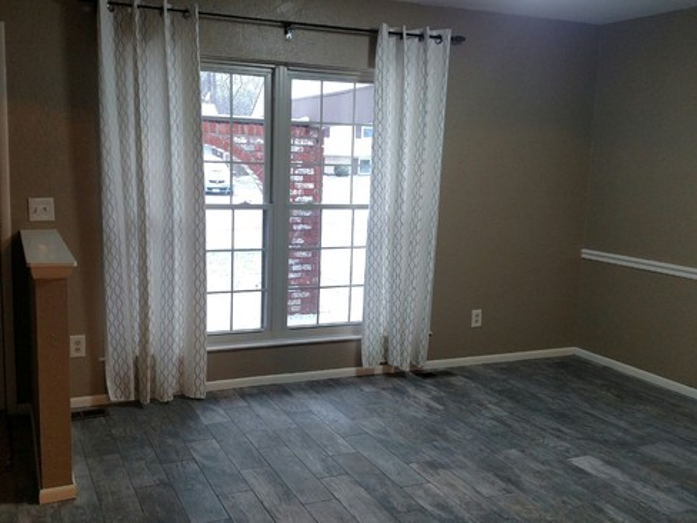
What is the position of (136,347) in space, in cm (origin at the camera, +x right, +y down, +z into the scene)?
(-115, 47, 373)

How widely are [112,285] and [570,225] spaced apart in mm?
3169

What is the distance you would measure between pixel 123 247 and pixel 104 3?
1.23m

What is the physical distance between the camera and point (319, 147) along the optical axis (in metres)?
4.23

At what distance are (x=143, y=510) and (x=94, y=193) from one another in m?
1.71

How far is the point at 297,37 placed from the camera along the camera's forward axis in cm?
398

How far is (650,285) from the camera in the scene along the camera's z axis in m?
4.57

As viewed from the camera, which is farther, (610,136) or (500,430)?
(610,136)

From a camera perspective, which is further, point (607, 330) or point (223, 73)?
point (607, 330)

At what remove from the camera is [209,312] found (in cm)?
410

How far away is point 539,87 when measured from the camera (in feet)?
15.5

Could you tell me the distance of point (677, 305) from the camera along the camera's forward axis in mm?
4397

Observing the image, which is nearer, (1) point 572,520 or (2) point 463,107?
(1) point 572,520

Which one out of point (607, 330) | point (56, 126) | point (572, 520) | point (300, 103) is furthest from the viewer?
point (607, 330)

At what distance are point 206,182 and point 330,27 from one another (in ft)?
3.75

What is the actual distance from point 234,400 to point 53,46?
210 centimetres

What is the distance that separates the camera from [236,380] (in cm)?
414

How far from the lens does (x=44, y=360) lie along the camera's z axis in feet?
8.50

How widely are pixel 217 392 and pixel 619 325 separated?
2727mm

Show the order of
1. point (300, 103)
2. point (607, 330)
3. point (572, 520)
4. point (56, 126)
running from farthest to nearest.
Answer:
1. point (607, 330)
2. point (300, 103)
3. point (56, 126)
4. point (572, 520)

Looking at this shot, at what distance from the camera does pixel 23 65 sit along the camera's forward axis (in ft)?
11.2

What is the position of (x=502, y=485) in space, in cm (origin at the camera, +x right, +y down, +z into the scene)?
(66, 97, 305)

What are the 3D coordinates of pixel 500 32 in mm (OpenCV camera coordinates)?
(976, -1475, 4541)
